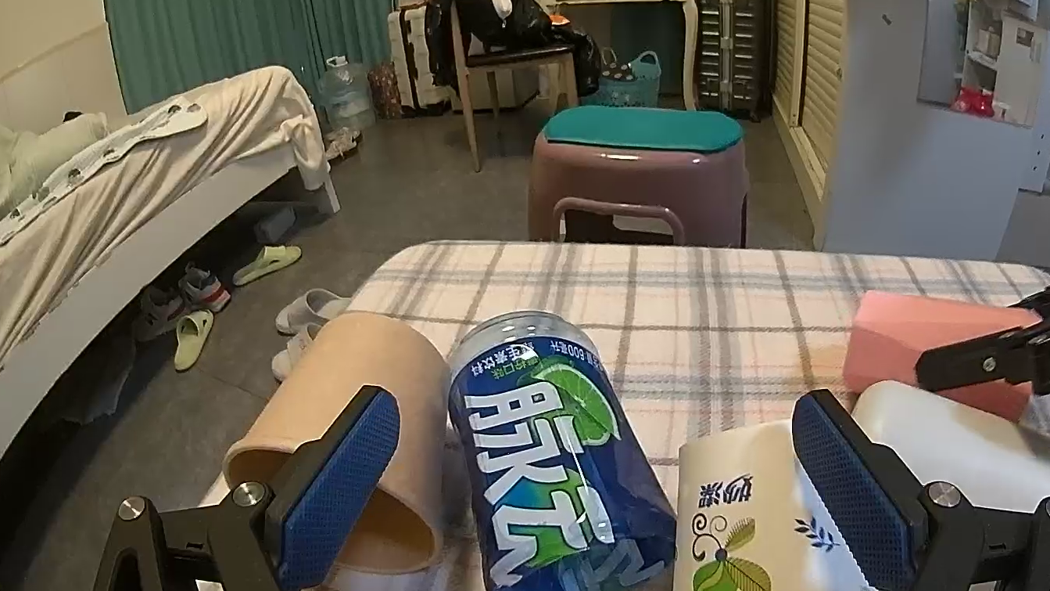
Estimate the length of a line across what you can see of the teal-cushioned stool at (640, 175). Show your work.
True size ~ 32.4 cm
Endpoints: (531, 171), (747, 179)
Size in the image = sqrt((747 - 531)**2 + (179 - 171)**2) = 216 px
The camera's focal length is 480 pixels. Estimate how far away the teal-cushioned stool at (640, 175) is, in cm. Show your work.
Depth = focal length * true size / size in the image = 480 * 32.4 / 216 = 72.0 cm
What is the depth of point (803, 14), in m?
1.515
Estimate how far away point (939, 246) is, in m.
1.095
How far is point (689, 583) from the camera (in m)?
0.104
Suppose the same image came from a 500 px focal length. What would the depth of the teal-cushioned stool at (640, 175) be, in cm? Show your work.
Depth = focal length * true size / size in the image = 500 * 32.4 / 216 = 75.0 cm
